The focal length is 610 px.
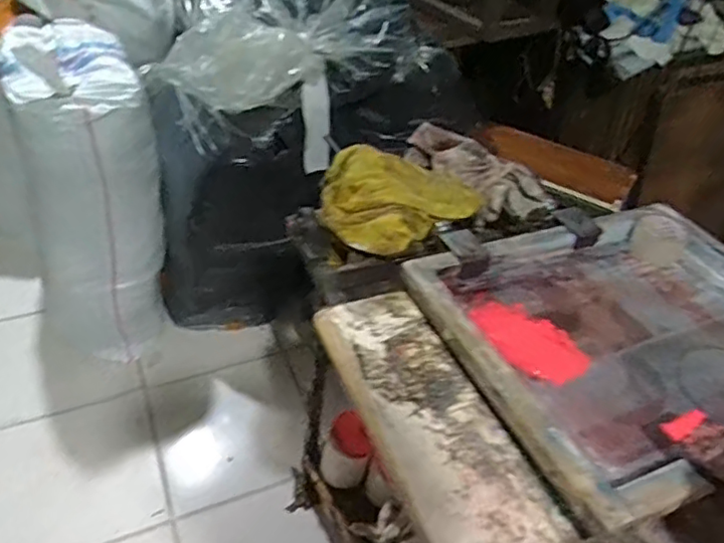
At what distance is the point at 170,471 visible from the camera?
151.6 cm

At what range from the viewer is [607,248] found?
1058mm

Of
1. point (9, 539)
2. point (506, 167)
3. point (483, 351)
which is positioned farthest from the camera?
point (9, 539)

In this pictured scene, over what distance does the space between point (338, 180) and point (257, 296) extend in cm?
80.2

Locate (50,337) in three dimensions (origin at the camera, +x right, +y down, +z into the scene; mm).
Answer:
(-879, 186, 1716)

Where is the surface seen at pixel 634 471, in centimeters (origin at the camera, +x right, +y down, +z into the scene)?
(32.3, 23.7, 72.2)

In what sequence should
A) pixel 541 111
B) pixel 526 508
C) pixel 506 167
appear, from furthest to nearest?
pixel 541 111
pixel 506 167
pixel 526 508

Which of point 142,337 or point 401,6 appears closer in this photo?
point 401,6

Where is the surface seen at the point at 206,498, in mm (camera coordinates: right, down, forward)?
(-381, 557, 1491)

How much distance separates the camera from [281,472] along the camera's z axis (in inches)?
60.59

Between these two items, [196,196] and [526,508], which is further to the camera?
[196,196]

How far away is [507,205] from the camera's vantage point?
110.3 centimetres

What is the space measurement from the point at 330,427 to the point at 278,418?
425mm

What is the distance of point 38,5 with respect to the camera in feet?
5.192

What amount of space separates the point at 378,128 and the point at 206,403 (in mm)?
858

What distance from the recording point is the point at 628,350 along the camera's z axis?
89.0cm

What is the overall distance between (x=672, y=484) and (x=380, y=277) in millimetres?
479

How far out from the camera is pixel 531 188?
1.174 m

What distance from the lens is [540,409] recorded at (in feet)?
2.476

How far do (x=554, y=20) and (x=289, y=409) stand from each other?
50.73 inches

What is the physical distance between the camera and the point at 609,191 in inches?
67.91

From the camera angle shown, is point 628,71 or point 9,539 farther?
point 628,71

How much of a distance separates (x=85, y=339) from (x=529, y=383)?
1.348 meters
